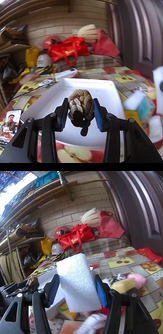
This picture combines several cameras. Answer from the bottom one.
Along the camera's viewing axis, the yellow sponge at (121, 285) is 15.5 cm out.
The camera depth at the white foam block at (77, 282) is 10.2 cm.
The distance from the camera to the point at (47, 220) is 117.2 cm.
